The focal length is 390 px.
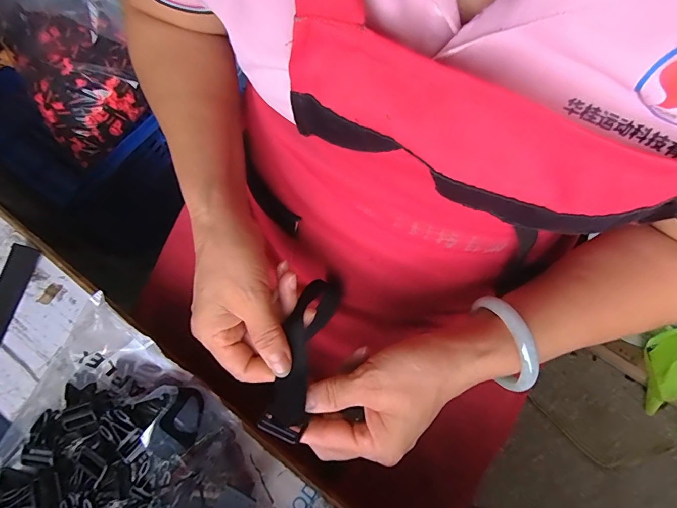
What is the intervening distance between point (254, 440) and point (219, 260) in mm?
181

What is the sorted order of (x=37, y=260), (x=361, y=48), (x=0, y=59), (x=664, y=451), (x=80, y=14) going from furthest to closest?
(x=664, y=451) > (x=0, y=59) > (x=80, y=14) > (x=37, y=260) > (x=361, y=48)

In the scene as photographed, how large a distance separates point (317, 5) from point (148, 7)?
0.230 meters

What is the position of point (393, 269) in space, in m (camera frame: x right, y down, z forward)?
(0.047, 0.013, 0.332)

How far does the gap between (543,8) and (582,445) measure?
1212 millimetres

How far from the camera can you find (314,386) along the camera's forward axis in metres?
0.272

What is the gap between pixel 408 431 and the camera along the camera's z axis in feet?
0.813

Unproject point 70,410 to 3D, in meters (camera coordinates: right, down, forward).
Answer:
(-0.233, 0.135, 0.336)

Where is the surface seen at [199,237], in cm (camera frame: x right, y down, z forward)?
(-9.9, -1.2, 27.6)

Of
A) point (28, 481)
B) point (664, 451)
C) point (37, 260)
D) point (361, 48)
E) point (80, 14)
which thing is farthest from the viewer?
point (664, 451)

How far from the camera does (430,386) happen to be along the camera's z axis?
0.247m

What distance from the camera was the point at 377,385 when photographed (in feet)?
0.815

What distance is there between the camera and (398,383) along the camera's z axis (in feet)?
0.809

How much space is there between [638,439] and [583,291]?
1.079 metres

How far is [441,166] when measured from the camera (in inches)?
7.84

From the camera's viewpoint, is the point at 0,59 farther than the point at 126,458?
Yes

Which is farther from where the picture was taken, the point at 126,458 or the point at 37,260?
the point at 37,260

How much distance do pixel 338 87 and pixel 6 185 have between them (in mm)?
597

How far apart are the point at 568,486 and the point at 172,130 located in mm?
1212

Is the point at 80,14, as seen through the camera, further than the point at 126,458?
Yes

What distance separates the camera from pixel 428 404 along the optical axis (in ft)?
0.813

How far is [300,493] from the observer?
1.106ft

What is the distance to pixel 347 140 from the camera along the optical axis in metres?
0.248
